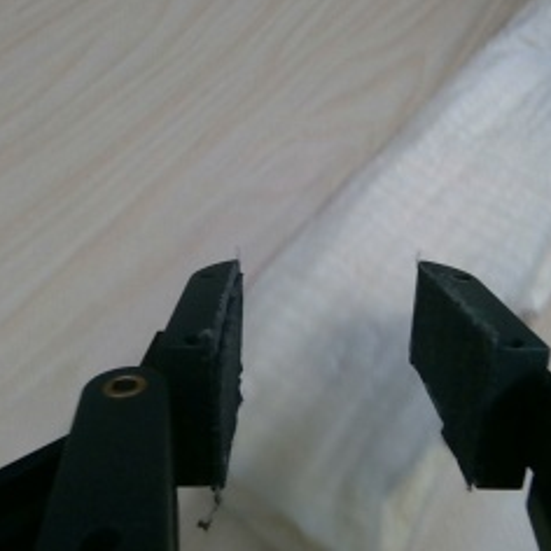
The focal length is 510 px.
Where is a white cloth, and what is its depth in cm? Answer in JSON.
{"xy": [479, 194], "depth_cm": 20.7}
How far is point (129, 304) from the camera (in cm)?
18.2
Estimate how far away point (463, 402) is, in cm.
8.2
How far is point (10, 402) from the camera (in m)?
0.164
